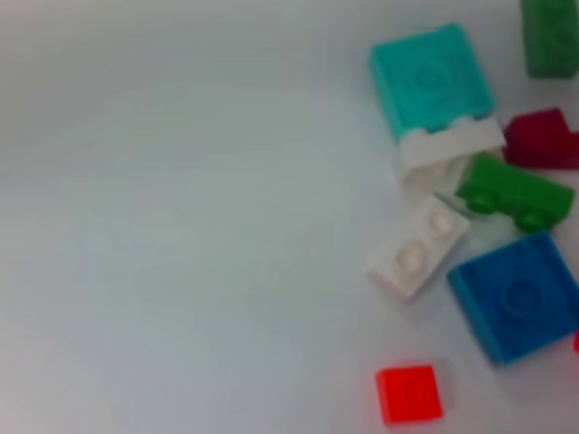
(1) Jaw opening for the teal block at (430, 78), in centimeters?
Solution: Approx. 3.3 centimeters.
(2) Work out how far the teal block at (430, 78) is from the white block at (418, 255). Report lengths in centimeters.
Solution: Approx. 6.2 centimeters.
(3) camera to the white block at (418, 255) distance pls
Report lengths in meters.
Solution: Approx. 0.222 meters.
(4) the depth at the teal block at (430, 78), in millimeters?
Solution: Approx. 239 millimeters.
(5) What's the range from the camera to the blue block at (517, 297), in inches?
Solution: Approx. 8.6 inches.
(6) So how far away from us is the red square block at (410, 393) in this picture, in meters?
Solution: Approx. 0.212 meters.
